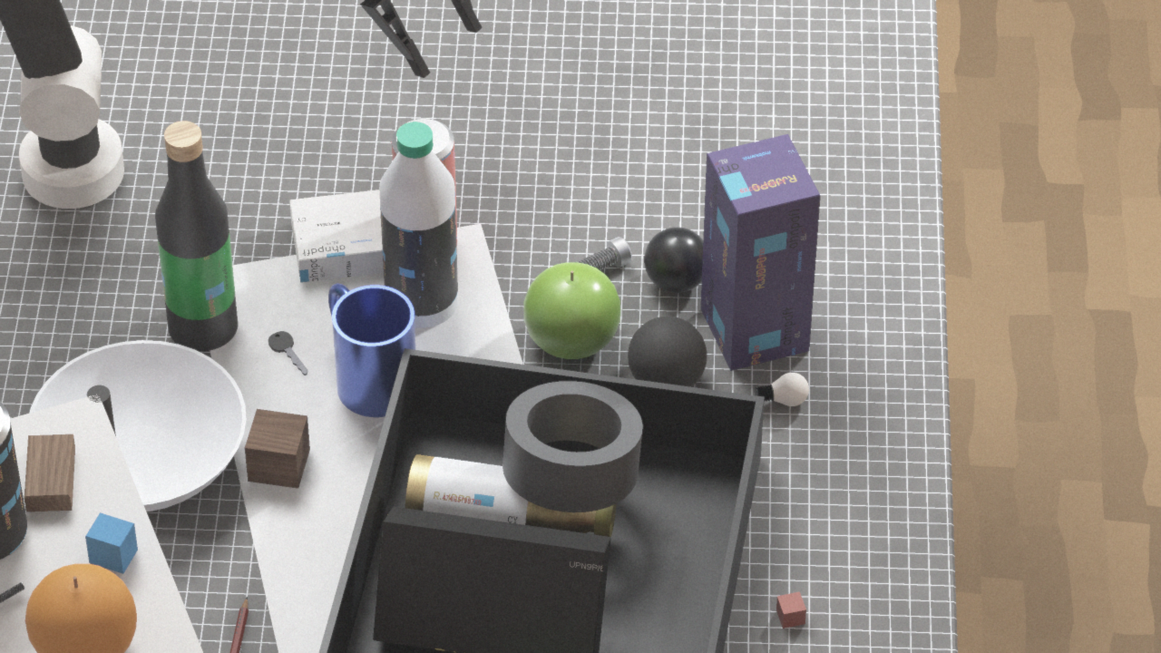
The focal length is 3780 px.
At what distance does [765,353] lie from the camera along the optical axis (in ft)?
10.505

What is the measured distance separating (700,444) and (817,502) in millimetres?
109

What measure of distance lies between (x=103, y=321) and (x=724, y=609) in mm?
639

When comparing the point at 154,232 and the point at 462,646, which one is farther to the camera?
the point at 154,232

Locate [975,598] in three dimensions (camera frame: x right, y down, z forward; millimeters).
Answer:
(430, 296, 4113)

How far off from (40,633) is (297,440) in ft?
1.762

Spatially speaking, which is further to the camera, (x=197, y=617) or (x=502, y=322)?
(x=502, y=322)

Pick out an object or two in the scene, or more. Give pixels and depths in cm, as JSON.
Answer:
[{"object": "bowl", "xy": [160, 413], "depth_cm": 316.2}, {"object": "block", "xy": [277, 448], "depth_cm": 308.7}]

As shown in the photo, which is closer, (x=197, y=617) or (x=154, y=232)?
(x=197, y=617)

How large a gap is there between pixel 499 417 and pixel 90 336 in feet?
1.201

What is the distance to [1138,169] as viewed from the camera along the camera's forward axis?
4554 millimetres

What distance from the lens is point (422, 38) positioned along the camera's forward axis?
347.9 cm

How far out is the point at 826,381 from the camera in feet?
10.490

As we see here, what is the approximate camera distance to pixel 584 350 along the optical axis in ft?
10.426

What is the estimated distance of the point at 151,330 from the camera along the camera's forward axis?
10.611ft

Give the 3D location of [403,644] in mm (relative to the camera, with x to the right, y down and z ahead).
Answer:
(-140, 250, 2977)

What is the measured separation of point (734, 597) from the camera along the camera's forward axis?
119.75 inches

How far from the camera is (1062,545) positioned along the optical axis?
4163mm
